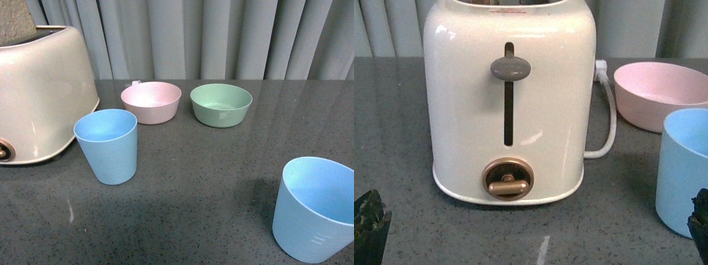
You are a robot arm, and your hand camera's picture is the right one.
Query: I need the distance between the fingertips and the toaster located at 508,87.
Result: Approx. 139 millimetres
